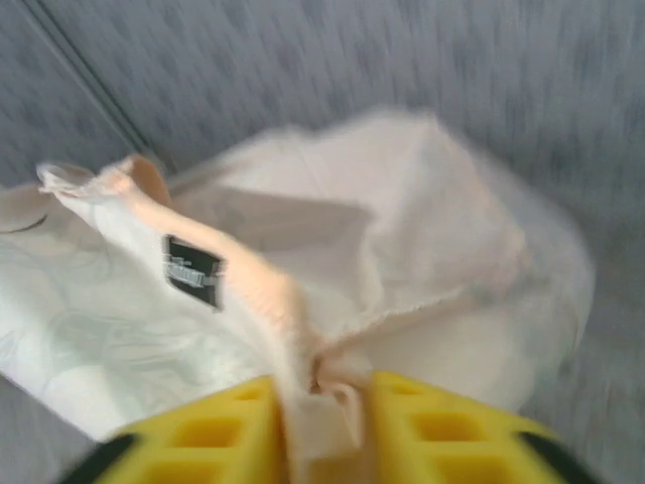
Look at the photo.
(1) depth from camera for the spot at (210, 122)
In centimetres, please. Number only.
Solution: 69.9
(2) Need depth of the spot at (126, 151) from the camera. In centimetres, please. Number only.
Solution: 81.9
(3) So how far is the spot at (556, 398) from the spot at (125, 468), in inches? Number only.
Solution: 15.2
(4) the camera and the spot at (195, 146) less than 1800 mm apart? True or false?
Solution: True.
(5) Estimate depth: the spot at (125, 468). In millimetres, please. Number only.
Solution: 56
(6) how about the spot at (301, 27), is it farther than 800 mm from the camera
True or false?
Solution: False.
